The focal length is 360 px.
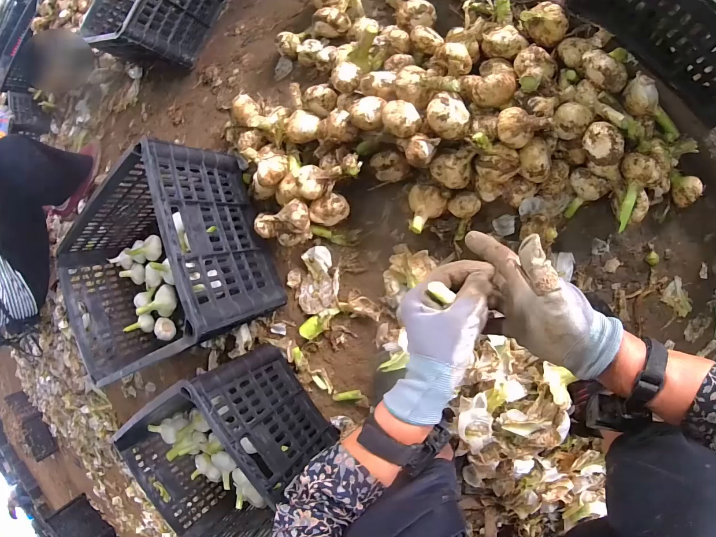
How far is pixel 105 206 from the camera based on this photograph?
1.722 ft

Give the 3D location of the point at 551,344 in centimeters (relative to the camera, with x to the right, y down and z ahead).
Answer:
(16.5, 6.8, 27.1)

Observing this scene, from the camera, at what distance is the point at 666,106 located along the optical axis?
0.323 m

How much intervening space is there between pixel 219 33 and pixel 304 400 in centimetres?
77.9

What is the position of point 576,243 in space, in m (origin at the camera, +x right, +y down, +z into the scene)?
(0.325, -0.036, 0.461)

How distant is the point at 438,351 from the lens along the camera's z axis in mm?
286

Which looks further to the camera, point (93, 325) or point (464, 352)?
point (93, 325)

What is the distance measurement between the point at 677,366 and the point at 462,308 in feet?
0.675

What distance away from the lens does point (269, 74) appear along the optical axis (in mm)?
598

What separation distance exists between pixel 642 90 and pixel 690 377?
1.164ft

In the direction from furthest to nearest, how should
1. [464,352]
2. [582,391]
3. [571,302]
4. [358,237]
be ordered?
[358,237] → [582,391] → [464,352] → [571,302]

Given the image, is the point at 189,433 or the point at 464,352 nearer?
the point at 464,352

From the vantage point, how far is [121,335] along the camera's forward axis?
68.3 centimetres

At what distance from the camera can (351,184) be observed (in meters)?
0.560

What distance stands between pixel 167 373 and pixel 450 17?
0.987 meters

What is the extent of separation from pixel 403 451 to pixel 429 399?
0.199 feet

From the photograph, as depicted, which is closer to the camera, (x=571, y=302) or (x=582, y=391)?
(x=571, y=302)

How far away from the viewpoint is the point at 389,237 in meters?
0.544

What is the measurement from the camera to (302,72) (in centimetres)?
56.6

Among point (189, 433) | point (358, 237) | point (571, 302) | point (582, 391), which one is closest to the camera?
point (571, 302)

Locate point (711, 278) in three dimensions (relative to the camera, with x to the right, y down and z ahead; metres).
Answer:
(0.592, 0.029, 0.380)

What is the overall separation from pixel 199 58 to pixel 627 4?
0.803 m

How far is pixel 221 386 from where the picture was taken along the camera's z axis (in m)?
0.489
